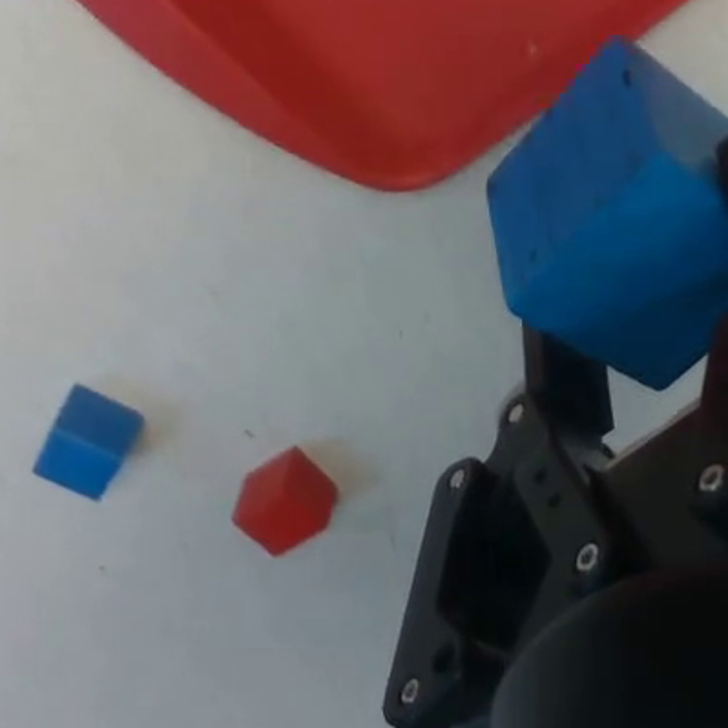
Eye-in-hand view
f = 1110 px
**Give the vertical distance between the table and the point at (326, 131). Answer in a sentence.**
Its height is 0.8 inches.

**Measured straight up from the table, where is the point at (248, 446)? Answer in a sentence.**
It's 0.0 inches up.

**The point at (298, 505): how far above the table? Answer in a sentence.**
It's 1.1 inches up.

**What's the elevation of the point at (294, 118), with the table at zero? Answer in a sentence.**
It's 1.0 inches up.

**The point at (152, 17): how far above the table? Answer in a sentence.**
It's 1.1 inches up.

